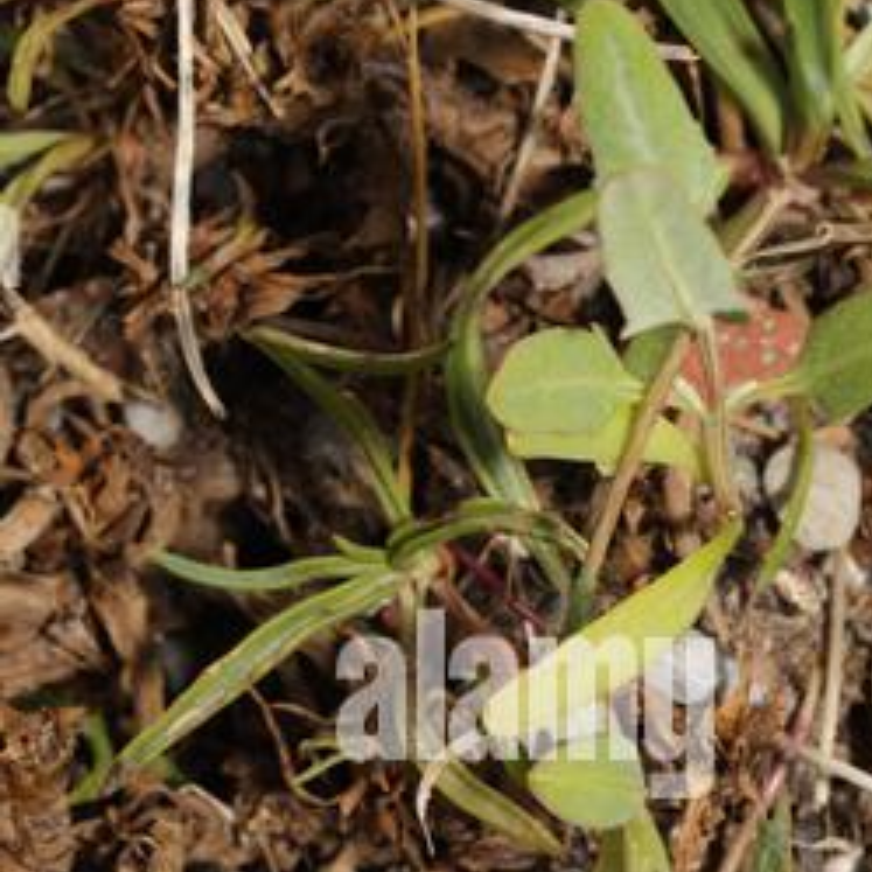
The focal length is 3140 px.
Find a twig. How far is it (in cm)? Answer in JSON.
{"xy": [187, 187], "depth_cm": 22.6}
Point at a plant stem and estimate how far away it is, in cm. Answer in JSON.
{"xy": [628, 474], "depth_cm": 21.0}
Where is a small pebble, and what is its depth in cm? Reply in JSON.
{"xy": [824, 495], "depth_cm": 23.4}
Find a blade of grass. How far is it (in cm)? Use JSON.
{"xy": [474, 358], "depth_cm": 22.1}
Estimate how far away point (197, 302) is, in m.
0.23
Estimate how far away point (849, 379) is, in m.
0.21
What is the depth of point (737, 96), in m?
0.23
